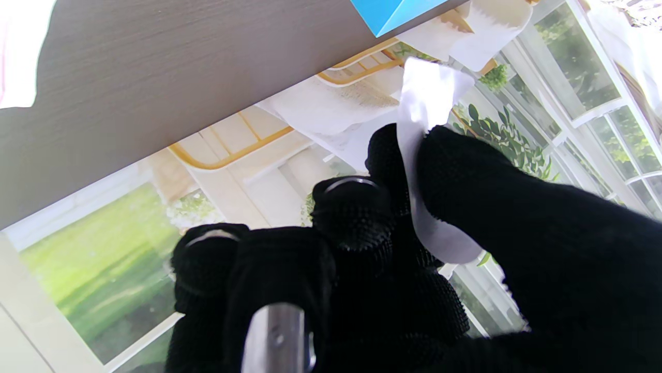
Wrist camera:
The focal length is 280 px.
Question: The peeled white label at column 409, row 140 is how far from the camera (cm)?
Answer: 9.3 centimeters.

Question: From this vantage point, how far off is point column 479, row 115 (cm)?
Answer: 62.9 centimeters.

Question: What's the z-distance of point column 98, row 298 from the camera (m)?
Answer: 0.358 meters.

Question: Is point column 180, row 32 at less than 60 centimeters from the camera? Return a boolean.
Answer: True

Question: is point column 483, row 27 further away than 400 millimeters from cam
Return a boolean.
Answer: True

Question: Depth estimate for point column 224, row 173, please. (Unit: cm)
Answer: 44.8 centimeters.

